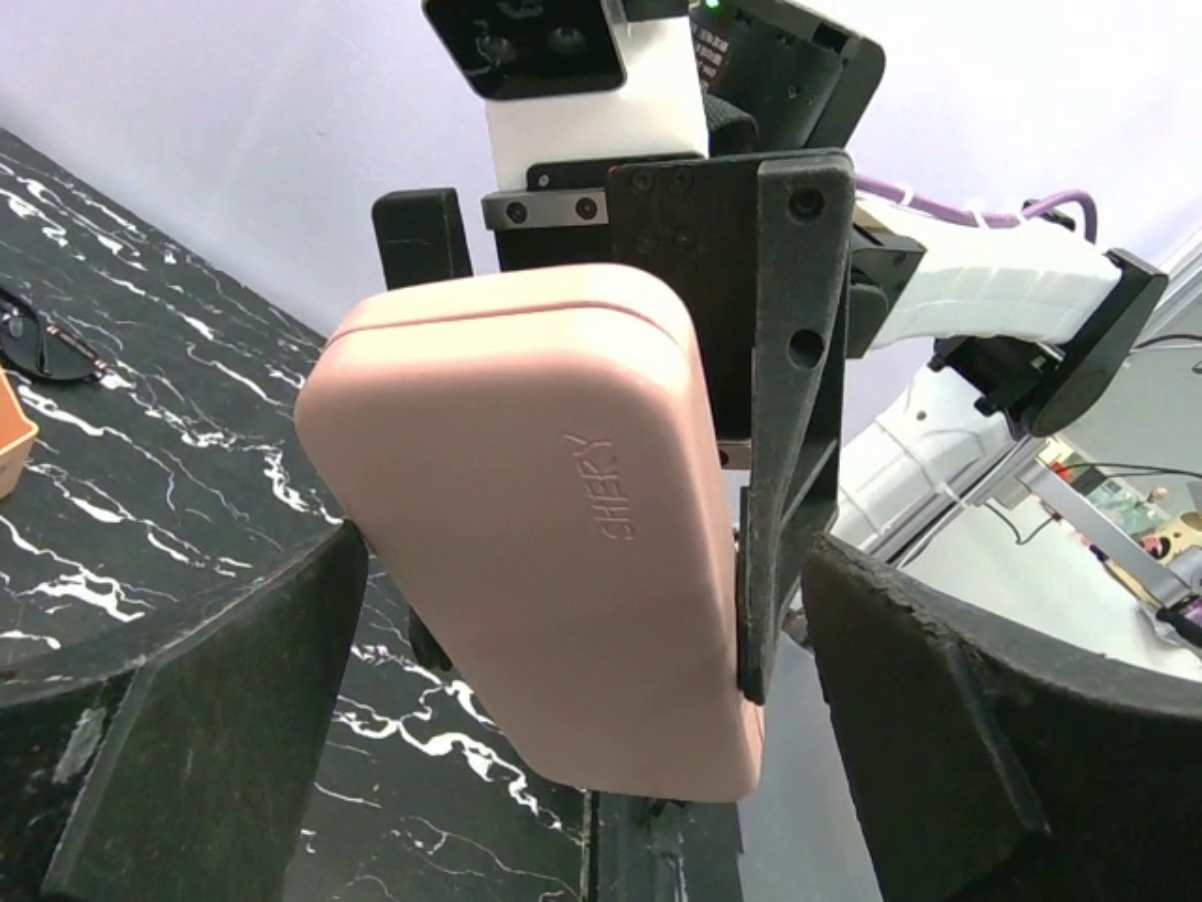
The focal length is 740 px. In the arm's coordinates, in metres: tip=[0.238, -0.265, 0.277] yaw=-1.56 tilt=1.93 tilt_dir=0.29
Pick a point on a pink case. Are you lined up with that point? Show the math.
Pink case: at (508, 427)
Where the gripper would land if lowered vertically: (526, 610)
Gap right in the picture ≈ -0.029 m
Gap up in the picture ≈ -0.023 m (as if seen from straight overhead; perspective puts the point's pixel above the landing spot)
Picture right, in the arm's axes = (cos(yaw), sin(yaw)) = (cos(-1.56), sin(-1.56)) = (0.011, -1.000)
Picture up, in the arm's axes = (-sin(yaw), cos(yaw)) = (1.000, 0.011)
Move = gap right × picture right + gap up × picture up = -0.029 × (0.011, -1.000) + (-0.023) × (1.000, 0.011) = (-0.023, 0.029) m
Target = tip + move = (0.238, -0.265) + (-0.023, 0.029) = (0.215, -0.236) m
Length of the move = √((-0.023)² + 0.029²) = 0.037 m
Lined up (within 0.02 m)? 0.037 ≥ 0.02, so no
